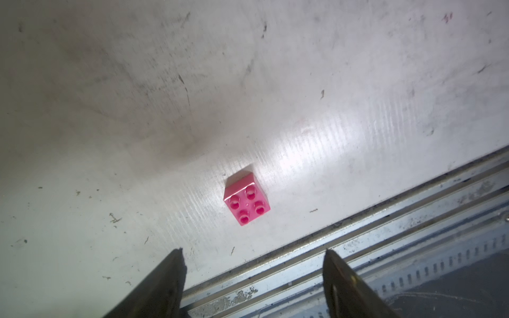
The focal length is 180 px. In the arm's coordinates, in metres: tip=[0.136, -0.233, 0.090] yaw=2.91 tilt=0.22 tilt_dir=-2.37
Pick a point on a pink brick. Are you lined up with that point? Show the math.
Pink brick: at (246, 201)
Where the gripper would land: (245, 199)
Gap right in the picture ≈ 0.002 m
Gap up in the picture ≈ -0.003 m
Picture right, in the arm's axes = (cos(yaw), sin(yaw)) = (cos(2.91), sin(2.91)) = (-0.973, 0.230)
Picture up, in the arm's axes = (-sin(yaw), cos(yaw)) = (-0.230, -0.973)
Move = gap right × picture right + gap up × picture up = 0.002 × (-0.973, 0.230) + (-0.003) × (-0.230, -0.973) = (-0.001, 0.003) m
Target = tip + move = (0.136, -0.233) + (-0.001, 0.003) = (0.135, -0.230) m
Length of the move = √((-0.001)² + 0.003²) = 0.003 m
Lined up (within 0.02 m)? 0.003 < 0.02, so yes
